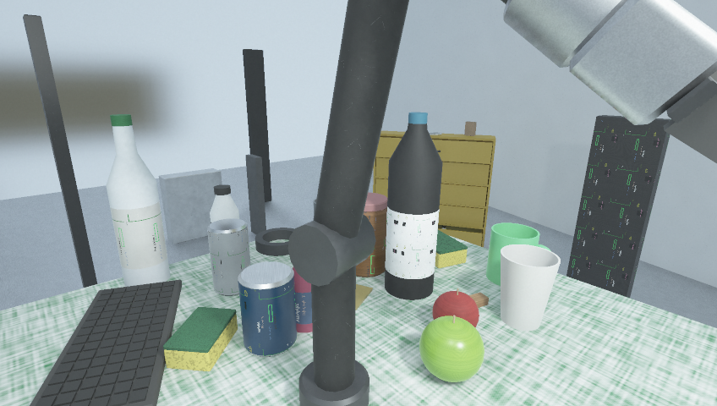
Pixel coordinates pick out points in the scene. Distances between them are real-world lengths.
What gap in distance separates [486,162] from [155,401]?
245.6 centimetres

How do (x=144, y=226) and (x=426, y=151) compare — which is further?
(x=144, y=226)

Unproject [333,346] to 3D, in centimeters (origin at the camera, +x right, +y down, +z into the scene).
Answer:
(-2.6, 14.9, 40.5)

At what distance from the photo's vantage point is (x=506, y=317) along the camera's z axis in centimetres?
60.1

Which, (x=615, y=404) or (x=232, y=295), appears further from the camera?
(x=232, y=295)

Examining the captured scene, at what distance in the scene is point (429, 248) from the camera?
2.129 ft

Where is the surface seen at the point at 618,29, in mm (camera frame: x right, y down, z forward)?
(121, -81, 181)

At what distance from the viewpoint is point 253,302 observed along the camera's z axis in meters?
0.498

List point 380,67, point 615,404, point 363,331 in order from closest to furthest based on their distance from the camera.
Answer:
point 380,67 → point 615,404 → point 363,331

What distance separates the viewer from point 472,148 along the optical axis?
2588 mm

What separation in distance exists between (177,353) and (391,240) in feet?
1.156

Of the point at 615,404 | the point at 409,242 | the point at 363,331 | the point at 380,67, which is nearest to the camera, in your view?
the point at 380,67

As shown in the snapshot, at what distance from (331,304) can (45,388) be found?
0.360 m

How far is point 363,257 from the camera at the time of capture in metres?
0.397

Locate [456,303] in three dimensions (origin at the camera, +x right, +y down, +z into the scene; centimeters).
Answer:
(13.9, 14.2, 55.2)

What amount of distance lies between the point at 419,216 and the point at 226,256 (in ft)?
1.073

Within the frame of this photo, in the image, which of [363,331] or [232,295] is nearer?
[363,331]

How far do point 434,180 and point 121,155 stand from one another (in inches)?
20.24

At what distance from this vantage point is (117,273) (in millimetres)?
2434

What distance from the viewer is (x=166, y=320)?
57.9 centimetres

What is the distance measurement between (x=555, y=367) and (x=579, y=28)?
0.459m

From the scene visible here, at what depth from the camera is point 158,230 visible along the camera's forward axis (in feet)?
2.269

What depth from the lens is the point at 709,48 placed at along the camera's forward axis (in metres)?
0.167
